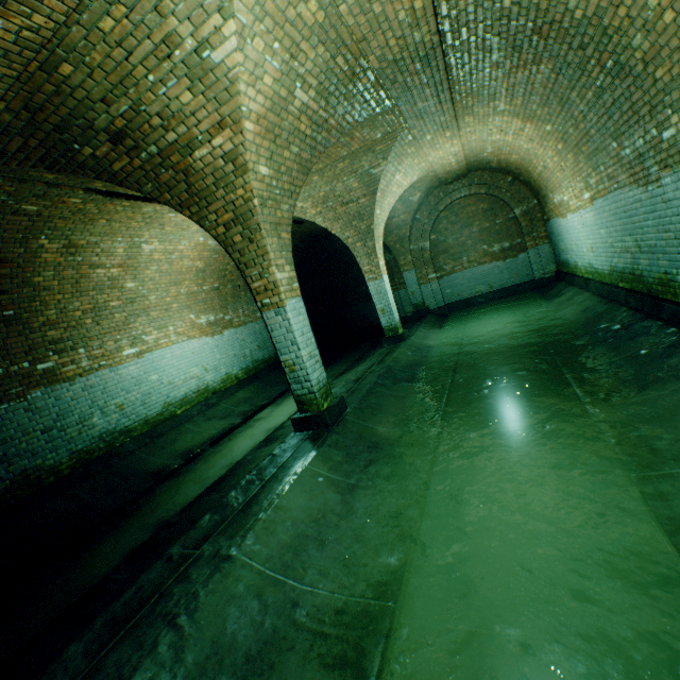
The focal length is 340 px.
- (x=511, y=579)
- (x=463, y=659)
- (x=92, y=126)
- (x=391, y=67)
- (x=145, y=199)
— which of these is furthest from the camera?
(x=145, y=199)

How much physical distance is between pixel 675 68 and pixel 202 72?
436 cm

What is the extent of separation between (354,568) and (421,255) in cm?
1205

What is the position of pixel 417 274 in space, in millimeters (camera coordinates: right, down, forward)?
(3057, -2593, 13492)

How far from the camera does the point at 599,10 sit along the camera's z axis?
3311mm

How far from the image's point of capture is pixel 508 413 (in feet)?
14.8

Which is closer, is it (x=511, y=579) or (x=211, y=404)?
(x=511, y=579)

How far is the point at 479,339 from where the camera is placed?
880 cm

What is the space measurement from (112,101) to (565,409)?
5.98 meters

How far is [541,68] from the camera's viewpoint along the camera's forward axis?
4719 millimetres

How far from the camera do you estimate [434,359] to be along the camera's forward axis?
25.3ft

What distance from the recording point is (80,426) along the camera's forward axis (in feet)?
21.4

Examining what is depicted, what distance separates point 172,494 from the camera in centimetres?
554

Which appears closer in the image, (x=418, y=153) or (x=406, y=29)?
(x=406, y=29)

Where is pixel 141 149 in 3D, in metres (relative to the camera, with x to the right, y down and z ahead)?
(-2.23, -2.15, 3.83)

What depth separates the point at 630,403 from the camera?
3.58 m

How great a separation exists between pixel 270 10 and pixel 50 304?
20.4 ft

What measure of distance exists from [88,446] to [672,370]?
9107mm

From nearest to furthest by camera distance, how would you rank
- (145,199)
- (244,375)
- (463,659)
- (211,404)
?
(463,659) → (145,199) → (211,404) → (244,375)

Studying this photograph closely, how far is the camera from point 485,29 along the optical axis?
13.7 feet

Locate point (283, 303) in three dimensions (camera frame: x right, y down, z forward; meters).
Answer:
(-0.78, -0.50, 4.67)

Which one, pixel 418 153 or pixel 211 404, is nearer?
pixel 418 153

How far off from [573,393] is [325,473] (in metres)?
3.37
